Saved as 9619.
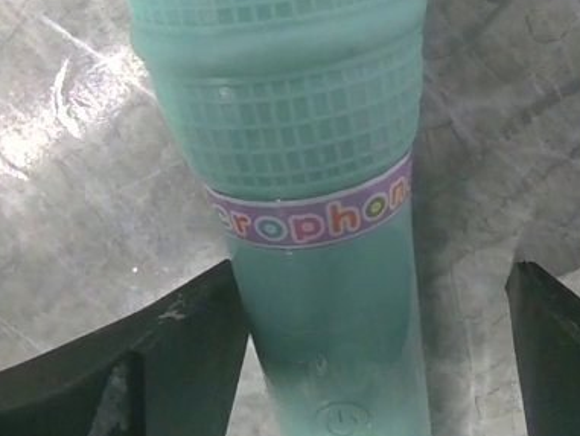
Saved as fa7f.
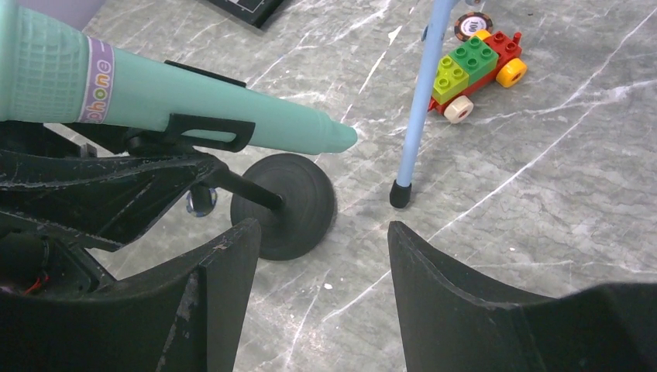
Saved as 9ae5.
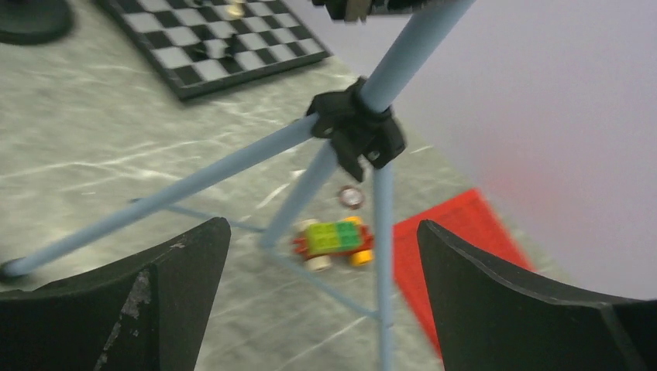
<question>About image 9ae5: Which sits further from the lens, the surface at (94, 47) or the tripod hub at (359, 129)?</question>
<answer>The surface at (94, 47).</answer>
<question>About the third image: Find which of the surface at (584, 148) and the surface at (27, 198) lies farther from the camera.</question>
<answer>The surface at (584, 148).</answer>
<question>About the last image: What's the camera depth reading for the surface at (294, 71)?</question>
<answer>Around 23.3 inches.</answer>
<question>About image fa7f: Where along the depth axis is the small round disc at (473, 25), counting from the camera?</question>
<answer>Around 14.6 inches.</answer>
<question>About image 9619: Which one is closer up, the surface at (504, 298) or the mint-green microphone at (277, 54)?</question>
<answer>The mint-green microphone at (277, 54).</answer>
